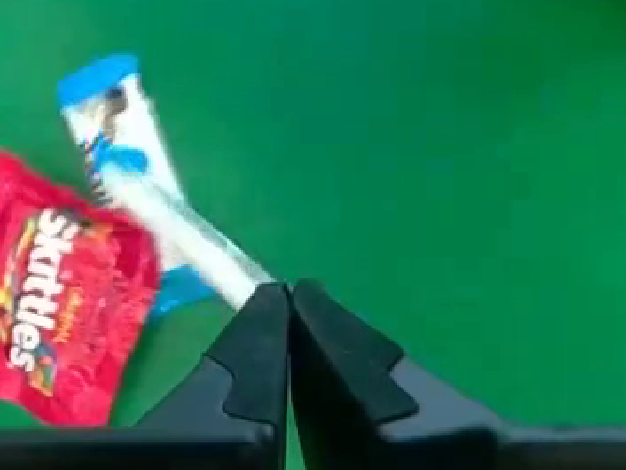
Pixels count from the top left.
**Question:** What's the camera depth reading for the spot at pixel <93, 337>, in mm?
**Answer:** 180 millimeters

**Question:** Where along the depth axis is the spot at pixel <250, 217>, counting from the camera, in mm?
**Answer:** 197 millimeters

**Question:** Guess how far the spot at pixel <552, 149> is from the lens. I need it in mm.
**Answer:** 199 millimeters

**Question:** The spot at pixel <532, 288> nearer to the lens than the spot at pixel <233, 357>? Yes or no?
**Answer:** no

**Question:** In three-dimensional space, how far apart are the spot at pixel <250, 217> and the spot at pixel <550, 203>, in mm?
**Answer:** 97 millimeters

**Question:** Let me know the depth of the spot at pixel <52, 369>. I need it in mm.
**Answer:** 181 millimeters

